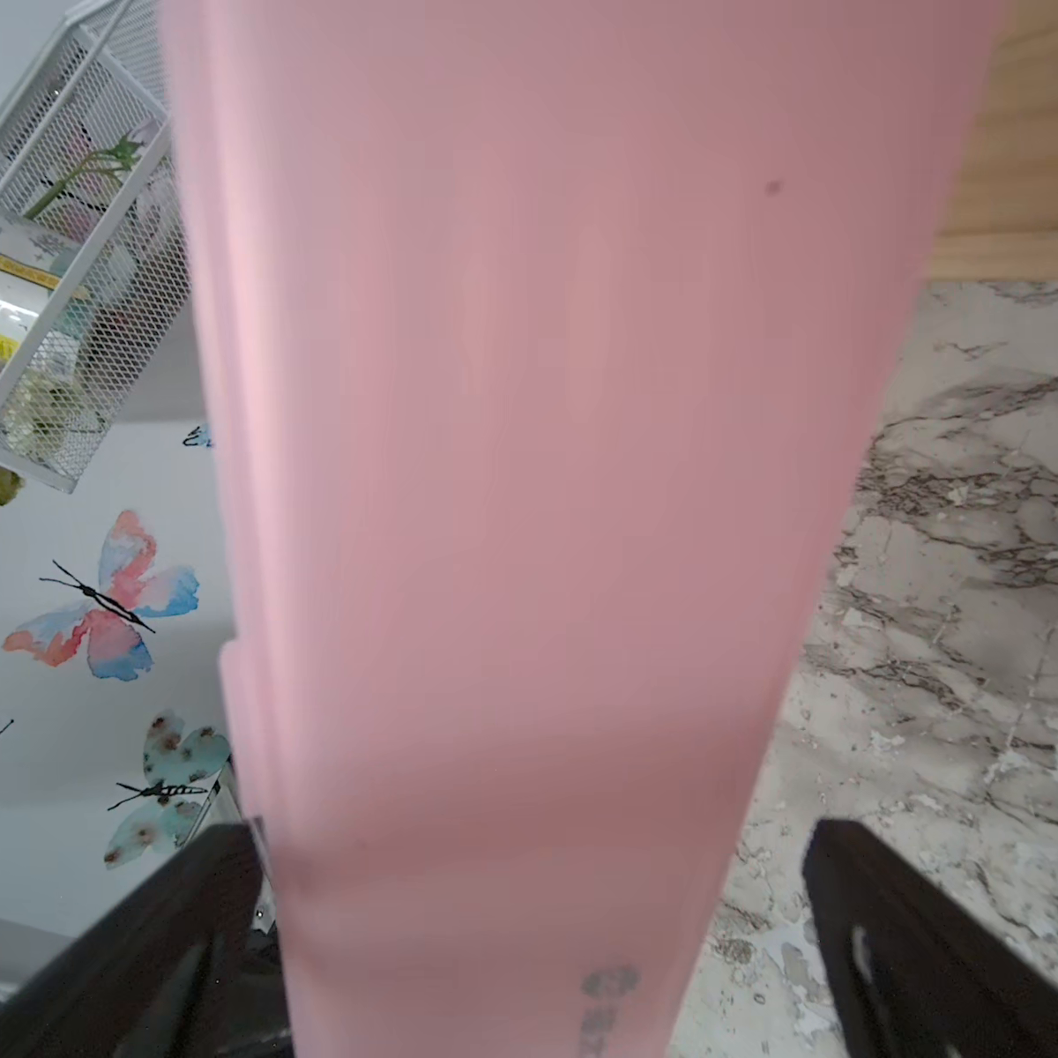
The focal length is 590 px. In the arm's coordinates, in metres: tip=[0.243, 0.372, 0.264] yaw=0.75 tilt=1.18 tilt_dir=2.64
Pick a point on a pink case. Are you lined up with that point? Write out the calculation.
Pink case: at (559, 233)
Spot straight below the gripper: (880, 938)
Gap right in the picture ≈ 0.045 m (as if seen from straight overhead; perspective puts the point's pixel left of the landing spot)
Gap up in the picture ≈ 0.039 m
Picture right, in the arm's axes = (cos(yaw), sin(yaw)) = (cos(0.75), sin(0.75)) = (0.732, 0.682)
Picture up, in the arm's axes = (-sin(yaw), cos(yaw)) = (-0.682, 0.732)
Move = gap right × picture right + gap up × picture up = 0.045 × (0.732, 0.682) + 0.039 × (-0.682, 0.732) = (0.006, 0.059) m
Goal = tip + move = (0.243, 0.372) + (0.006, 0.059) = (0.249, 0.431) m
Length of the move = √(0.006² + 0.059²) = 0.059 m
Lined up (within 0.02 m)? 0.059 ≥ 0.02, so no
